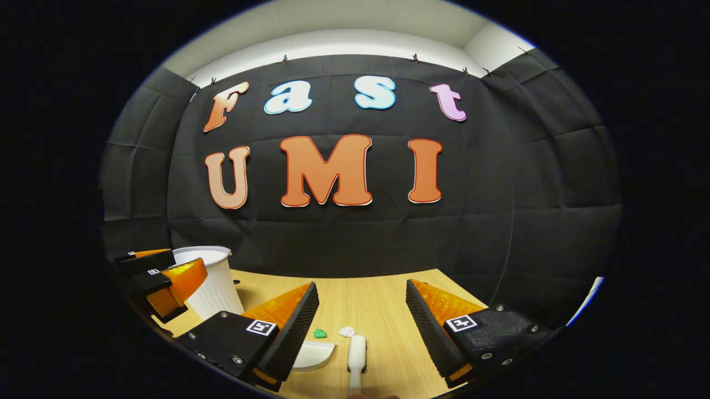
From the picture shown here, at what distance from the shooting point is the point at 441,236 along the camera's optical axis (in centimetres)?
68.4

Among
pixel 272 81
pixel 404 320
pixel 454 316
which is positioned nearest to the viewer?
pixel 454 316

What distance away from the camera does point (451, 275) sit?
2.342 feet

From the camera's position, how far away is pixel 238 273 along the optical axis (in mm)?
637

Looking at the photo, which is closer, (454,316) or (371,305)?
(454,316)

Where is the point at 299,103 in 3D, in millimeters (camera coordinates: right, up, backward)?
(-223, 450, -574)

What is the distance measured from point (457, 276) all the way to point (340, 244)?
617 mm

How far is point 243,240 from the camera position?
0.626 m

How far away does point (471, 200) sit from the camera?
672 millimetres

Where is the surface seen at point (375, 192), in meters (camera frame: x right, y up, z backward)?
(0.072, 0.047, -0.639)

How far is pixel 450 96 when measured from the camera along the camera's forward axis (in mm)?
616

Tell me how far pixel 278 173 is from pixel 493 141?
1001 millimetres

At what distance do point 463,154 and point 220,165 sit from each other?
1056 mm

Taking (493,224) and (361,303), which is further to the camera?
(493,224)

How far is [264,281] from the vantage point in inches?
23.71

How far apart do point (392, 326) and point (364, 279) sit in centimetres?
31.2

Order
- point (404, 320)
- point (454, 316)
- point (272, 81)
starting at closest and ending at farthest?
1. point (454, 316)
2. point (404, 320)
3. point (272, 81)

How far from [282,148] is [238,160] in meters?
0.204

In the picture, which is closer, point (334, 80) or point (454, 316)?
point (454, 316)

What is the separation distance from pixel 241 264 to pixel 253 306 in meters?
0.309

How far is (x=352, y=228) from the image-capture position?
0.649m

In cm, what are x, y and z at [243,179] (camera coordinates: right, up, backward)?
(-44.3, 10.8, -59.1)

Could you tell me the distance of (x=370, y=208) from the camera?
64.5 centimetres
